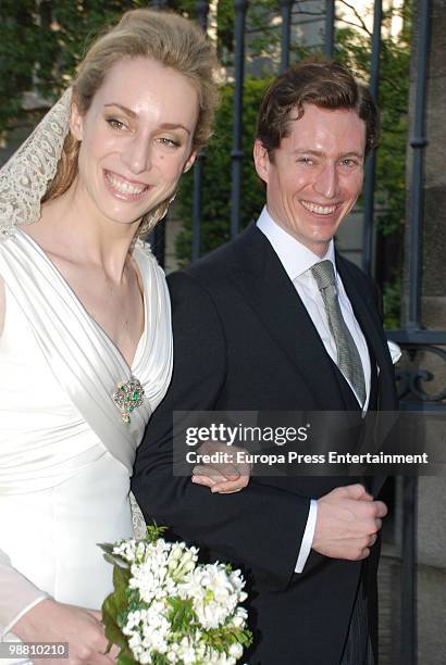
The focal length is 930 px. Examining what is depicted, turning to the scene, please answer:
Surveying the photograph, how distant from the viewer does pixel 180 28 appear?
249 cm

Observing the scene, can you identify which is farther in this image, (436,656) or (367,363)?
(436,656)

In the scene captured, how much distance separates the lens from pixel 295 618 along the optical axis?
8.48ft

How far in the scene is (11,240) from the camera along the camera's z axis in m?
2.29

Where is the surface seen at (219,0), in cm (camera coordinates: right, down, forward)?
(-3, -228, 639)

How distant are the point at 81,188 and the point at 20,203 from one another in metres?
0.19

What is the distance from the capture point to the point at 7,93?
8594 mm

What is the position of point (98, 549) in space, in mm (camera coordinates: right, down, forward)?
(-313, 546, 2338)

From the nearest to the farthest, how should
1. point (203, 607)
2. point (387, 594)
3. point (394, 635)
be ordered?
1. point (203, 607)
2. point (394, 635)
3. point (387, 594)

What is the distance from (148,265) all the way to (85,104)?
51 centimetres

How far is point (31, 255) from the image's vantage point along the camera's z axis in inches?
90.0

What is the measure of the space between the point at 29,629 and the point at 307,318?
117 cm

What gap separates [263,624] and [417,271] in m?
1.56

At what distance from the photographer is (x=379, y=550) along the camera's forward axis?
2.95m

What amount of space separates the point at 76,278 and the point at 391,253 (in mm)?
10395

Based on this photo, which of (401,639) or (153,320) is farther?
(401,639)

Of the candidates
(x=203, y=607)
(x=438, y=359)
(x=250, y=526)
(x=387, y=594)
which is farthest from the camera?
(x=387, y=594)

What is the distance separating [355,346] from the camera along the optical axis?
285 cm

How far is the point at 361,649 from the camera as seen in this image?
2754 mm

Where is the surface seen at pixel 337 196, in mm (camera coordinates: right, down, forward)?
(354, -421, 2871)

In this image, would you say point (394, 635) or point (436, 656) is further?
point (394, 635)

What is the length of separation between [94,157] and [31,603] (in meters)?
1.12

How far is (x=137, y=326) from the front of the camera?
2.52m
